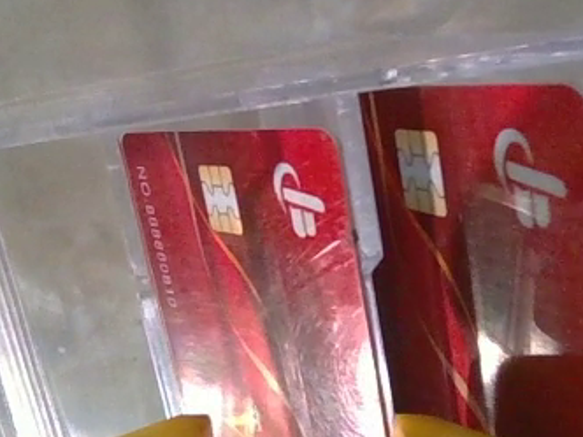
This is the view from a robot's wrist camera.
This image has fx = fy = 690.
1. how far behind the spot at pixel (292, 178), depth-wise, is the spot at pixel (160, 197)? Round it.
1 inch
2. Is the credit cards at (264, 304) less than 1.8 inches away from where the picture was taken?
nope
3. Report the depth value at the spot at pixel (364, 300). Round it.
4 inches
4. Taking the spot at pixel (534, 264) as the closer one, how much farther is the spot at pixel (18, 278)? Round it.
4 inches
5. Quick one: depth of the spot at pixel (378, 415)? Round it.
4 inches
